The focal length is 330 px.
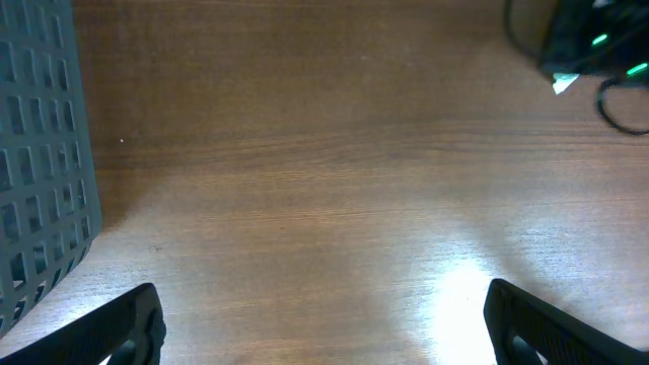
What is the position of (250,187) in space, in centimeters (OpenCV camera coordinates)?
(-8.7, 0.4, 38.1)

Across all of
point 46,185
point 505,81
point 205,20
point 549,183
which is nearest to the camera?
point 46,185

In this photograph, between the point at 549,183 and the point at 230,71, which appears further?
the point at 549,183

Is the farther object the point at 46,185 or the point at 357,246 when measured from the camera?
the point at 357,246

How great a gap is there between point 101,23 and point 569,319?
43.7cm

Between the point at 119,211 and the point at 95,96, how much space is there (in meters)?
0.127

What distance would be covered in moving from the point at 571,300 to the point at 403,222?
26.9 centimetres

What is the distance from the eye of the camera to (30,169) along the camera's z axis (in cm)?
25.3

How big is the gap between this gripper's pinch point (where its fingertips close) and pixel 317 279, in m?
0.324

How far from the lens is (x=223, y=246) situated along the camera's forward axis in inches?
15.37

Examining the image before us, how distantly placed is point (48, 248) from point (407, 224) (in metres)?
0.357

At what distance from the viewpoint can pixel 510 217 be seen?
16.39 inches

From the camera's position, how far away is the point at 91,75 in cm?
34.5

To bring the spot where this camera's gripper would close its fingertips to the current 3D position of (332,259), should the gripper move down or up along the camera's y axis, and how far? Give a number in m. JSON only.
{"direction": "down", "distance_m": 0.059}

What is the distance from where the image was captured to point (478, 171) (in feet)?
1.318

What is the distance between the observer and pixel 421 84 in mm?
377

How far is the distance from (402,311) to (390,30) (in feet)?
1.123

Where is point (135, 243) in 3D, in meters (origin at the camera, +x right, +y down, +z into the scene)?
(-0.222, 0.070, 0.380)

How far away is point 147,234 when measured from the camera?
1.246 ft

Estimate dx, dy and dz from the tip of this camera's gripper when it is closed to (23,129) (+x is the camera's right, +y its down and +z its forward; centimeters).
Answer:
(-22.9, -7.5, 15.2)

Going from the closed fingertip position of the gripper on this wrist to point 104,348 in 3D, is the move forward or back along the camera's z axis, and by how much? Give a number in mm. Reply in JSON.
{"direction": "back", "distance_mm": 23}

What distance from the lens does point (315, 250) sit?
40.1 centimetres

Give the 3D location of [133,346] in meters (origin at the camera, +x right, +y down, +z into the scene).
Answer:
(-0.049, 0.041, 0.083)

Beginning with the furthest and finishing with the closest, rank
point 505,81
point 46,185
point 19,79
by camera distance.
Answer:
1. point 505,81
2. point 46,185
3. point 19,79

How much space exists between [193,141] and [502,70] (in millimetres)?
365

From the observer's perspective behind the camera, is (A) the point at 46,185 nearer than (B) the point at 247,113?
Yes

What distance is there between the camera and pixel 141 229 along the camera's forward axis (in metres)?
0.378
